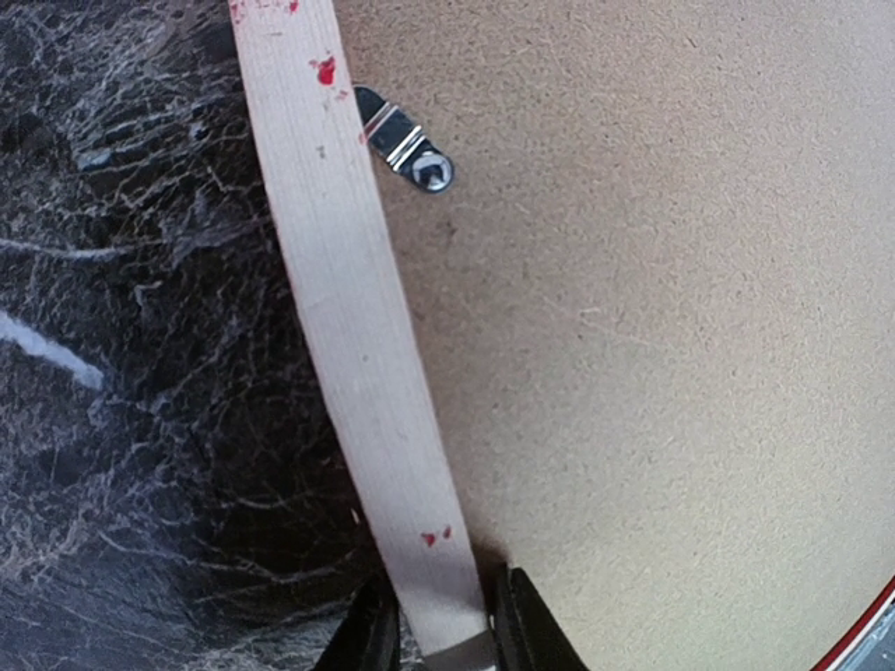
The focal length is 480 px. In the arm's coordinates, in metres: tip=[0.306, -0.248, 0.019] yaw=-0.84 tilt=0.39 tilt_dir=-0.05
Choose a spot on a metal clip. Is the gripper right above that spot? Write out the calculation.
Metal clip: at (399, 140)
Spot straight below the gripper: (446, 591)
Error right in the image ≈ -0.007 m
Error up in the image ≈ 0.091 m
Image right, in the arm's axes = (cos(yaw), sin(yaw)) = (cos(-0.84), sin(-0.84)) = (0.667, -0.745)
Image up, in the arm's axes = (-sin(yaw), cos(yaw)) = (0.745, 0.667)
Move = error right × image right + error up × image up = -0.007 × (0.667, -0.745) + 0.091 × (0.745, 0.667) = (0.063, 0.066) m
Target = tip + move = (0.306, -0.248) + (0.063, 0.066) = (0.369, -0.182) m
Distance to move = √(0.063² + 0.066²) = 0.091 m
Lined up (within 0.02 m)? 0.091 ≥ 0.02, so no
